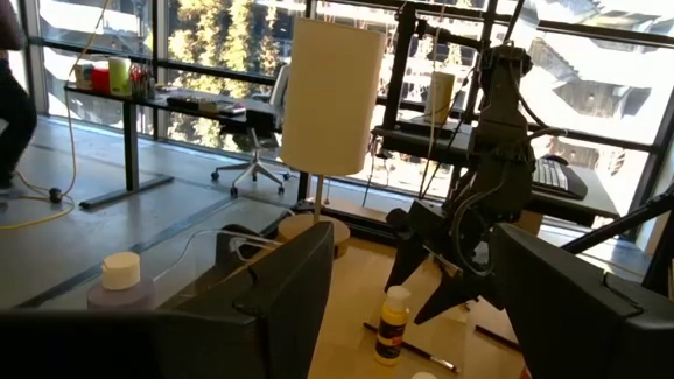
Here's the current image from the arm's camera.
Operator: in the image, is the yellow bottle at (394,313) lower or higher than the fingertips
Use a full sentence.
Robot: The yellow bottle at (394,313) is lower in the image.
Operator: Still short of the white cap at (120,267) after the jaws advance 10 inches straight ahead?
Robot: No
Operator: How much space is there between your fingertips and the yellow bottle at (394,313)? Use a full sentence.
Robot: From the fingertips, the distance to the yellow bottle at (394,313) comes to 383 millimetres.
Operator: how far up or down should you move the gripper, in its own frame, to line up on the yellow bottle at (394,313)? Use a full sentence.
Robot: The up/down offset of the yellow bottle at (394,313) from the tool axis, in the gripper's own frame, is 263 millimetres down.
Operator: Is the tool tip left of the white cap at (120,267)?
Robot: No
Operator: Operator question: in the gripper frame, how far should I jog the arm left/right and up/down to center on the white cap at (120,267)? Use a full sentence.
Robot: To center the white cap at (120,267) on the tool axis, the gripper moves 226 millimetres left and 127 millimetres down.
